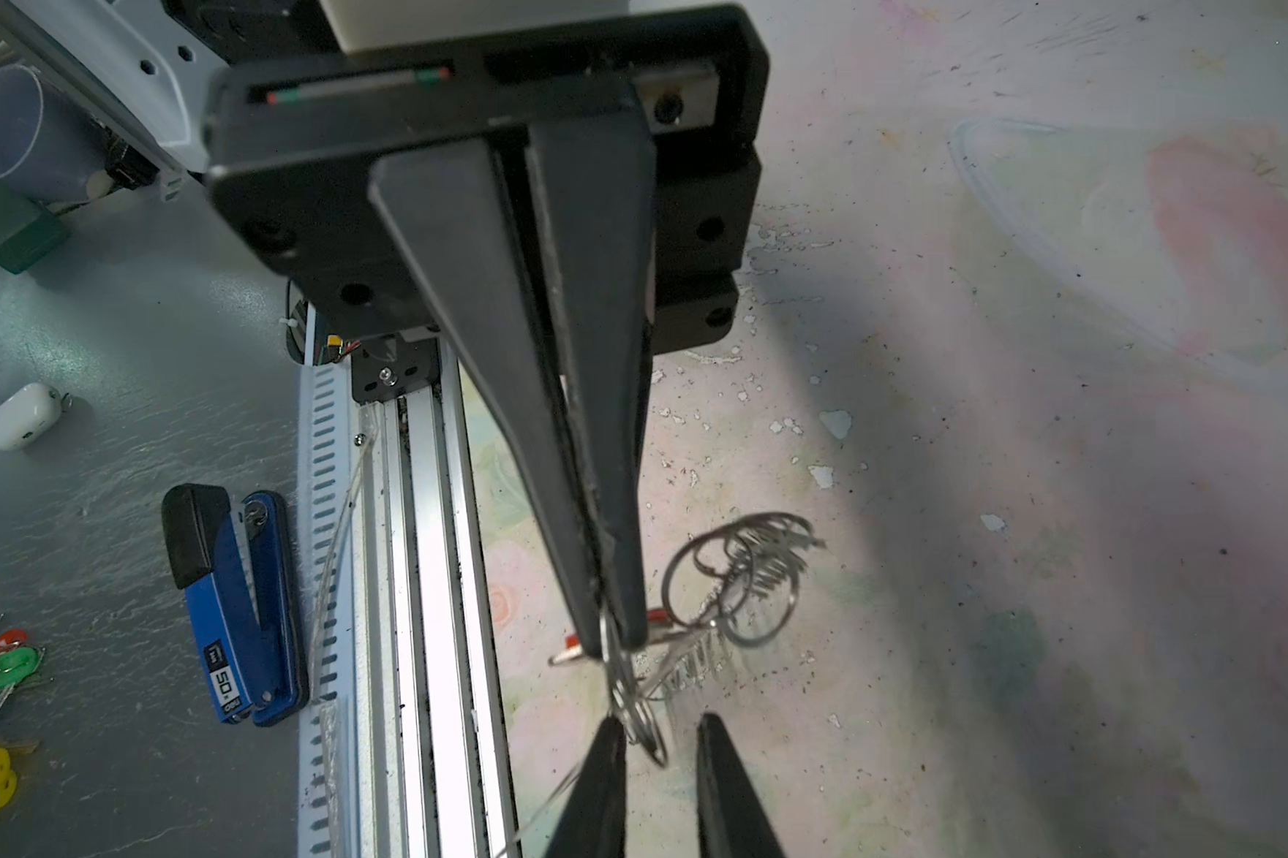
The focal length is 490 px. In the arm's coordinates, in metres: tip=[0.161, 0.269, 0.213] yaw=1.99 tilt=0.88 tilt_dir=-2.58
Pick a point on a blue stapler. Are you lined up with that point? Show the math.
Blue stapler: at (232, 600)
Going straight down, the gripper lands at: (711, 700)
Error right in the image ≈ -0.301 m
Error up in the image ≈ 0.051 m
Image right, in the arm's axes = (cos(yaw), sin(yaw)) = (cos(1.99), sin(1.99)) = (-0.407, 0.913)
Image up, in the arm's axes = (-sin(yaw), cos(yaw)) = (-0.913, -0.407)
Move = error right · image right + error up · image up = -0.301 · (-0.407, 0.913) + 0.051 · (-0.913, -0.407) = (0.076, -0.296) m
New position = tip + move = (0.161, 0.269) + (0.076, -0.296) = (0.237, -0.027) m
Distance to move = √(0.076² + (-0.296)²) = 0.306 m
Lined up (within 0.02 m)? 0.306 ≥ 0.02, so no
